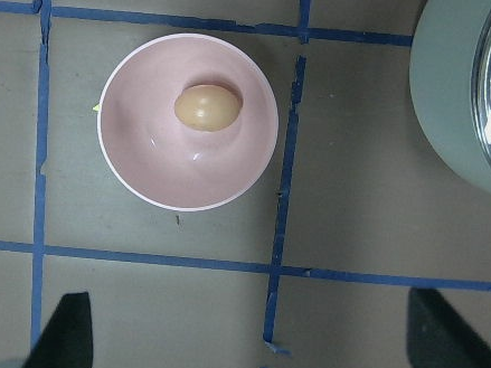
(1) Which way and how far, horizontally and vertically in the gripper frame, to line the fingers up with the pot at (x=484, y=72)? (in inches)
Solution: right: 7.0 and up: 2.7
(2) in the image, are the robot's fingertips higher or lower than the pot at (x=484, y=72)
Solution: lower
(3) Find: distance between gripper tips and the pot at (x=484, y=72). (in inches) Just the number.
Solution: 10.9
